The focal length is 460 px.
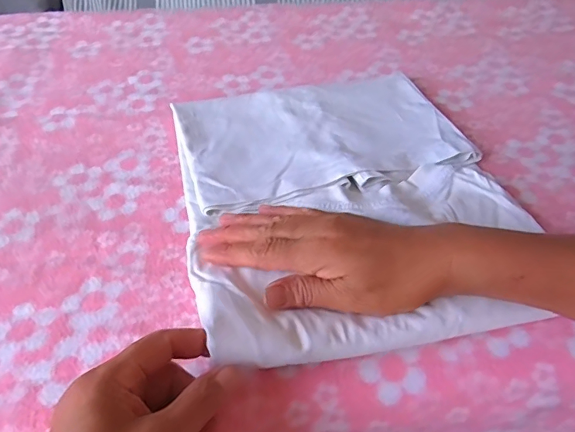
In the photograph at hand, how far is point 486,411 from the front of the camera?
30.4cm

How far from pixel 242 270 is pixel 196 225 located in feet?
0.238

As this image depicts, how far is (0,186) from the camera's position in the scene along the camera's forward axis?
0.417 m

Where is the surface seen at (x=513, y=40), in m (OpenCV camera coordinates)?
(0.315, -0.244, 0.637)

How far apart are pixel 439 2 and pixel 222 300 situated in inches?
24.39

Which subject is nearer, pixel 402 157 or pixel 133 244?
pixel 133 244

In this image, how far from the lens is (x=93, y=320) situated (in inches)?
12.61

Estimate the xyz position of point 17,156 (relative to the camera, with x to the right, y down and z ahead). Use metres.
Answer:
(-0.262, -0.058, 0.448)

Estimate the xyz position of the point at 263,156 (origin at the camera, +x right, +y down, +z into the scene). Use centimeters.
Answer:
(-2.3, -5.7, 43.8)

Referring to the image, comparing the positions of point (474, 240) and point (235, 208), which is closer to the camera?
point (474, 240)

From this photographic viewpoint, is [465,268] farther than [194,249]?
No

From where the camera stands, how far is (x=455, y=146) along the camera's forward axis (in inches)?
17.27

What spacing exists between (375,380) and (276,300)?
0.081m

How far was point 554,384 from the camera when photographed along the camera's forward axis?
0.993 ft

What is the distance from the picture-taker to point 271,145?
448 millimetres

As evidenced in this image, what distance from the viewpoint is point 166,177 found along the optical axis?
1.404 feet

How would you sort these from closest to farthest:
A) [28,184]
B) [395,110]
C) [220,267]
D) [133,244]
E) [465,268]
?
[465,268] < [220,267] < [133,244] < [28,184] < [395,110]

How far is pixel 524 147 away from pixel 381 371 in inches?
12.19

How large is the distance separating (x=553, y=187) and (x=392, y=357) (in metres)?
0.252

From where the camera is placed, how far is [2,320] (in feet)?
1.051

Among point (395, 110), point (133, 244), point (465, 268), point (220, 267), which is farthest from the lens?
point (395, 110)

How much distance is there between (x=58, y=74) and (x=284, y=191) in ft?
1.151

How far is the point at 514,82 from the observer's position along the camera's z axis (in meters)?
0.560
